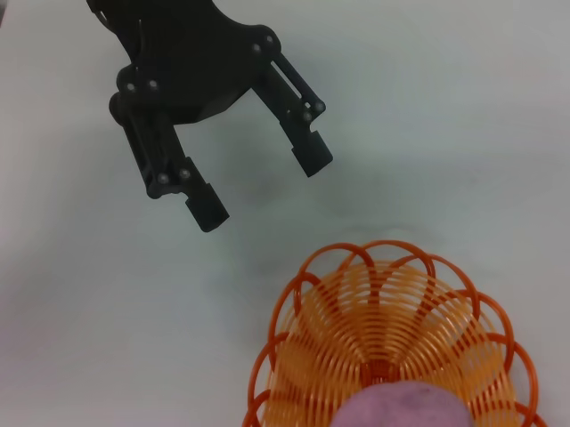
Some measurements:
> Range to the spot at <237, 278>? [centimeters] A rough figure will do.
Approx. 31 centimeters
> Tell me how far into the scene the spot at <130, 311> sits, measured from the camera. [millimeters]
Approx. 296 millimeters
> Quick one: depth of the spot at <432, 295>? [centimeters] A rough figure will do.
Approx. 27 centimeters
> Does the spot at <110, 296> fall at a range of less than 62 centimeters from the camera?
Yes
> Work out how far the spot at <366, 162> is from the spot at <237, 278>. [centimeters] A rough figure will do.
Approx. 12 centimeters
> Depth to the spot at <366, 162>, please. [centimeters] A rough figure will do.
Approx. 35 centimeters
